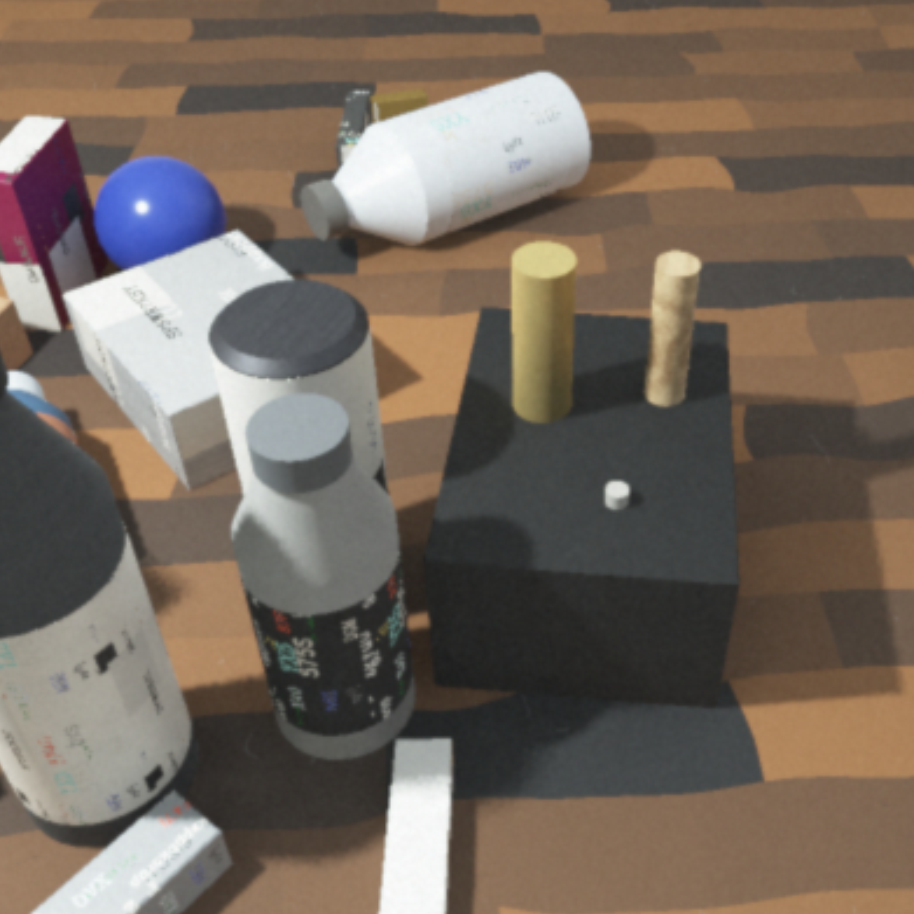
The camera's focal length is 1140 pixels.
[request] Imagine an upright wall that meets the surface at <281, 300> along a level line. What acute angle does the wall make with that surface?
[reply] Roughly 90°.
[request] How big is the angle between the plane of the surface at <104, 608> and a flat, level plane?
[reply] Roughly 90°.
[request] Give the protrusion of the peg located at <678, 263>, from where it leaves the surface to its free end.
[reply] Roughly 6.1cm.
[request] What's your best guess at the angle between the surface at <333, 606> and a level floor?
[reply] Roughly 90°.
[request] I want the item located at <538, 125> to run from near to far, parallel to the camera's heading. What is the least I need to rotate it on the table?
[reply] Roughly 58°.
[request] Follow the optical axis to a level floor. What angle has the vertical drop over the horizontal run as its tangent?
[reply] Roughly 43°.
